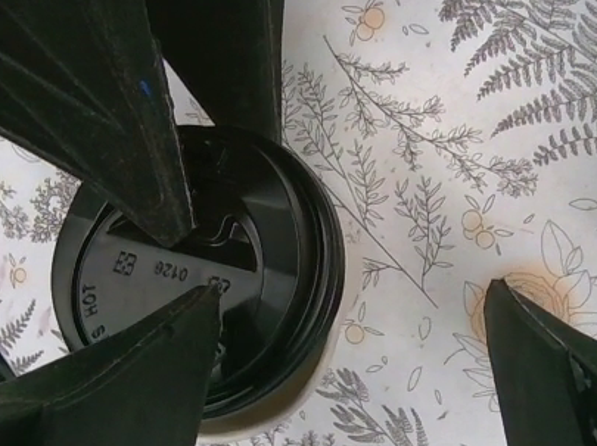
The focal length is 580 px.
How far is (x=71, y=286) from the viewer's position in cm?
18.3

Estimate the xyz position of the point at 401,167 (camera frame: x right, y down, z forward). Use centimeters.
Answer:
(4.9, -2.6, 26.8)

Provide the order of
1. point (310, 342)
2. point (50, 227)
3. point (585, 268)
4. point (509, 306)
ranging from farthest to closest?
point (50, 227) > point (585, 268) > point (310, 342) > point (509, 306)

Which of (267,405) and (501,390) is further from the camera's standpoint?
(267,405)

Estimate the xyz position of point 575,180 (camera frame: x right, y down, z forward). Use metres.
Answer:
(0.123, -0.019, 0.245)

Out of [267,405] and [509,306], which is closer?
[509,306]

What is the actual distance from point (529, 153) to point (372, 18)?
0.097 meters

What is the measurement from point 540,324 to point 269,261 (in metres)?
0.074

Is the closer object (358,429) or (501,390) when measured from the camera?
(501,390)

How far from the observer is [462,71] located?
25.9 cm

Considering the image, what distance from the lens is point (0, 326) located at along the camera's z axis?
1.102 ft

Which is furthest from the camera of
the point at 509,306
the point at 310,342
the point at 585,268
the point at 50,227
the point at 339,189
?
the point at 50,227

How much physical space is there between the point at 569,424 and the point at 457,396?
184mm

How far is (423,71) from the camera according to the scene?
0.264m

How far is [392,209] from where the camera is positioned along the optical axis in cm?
27.0

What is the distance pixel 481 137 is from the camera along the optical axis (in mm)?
257

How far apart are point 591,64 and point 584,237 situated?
0.077 meters

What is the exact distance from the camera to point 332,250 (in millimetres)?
163

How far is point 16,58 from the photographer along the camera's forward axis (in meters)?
0.136

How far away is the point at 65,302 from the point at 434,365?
0.534ft

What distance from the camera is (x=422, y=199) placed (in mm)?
265

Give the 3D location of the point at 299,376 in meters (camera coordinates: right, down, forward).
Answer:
(0.001, 0.045, 0.169)

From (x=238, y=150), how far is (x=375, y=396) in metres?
0.159
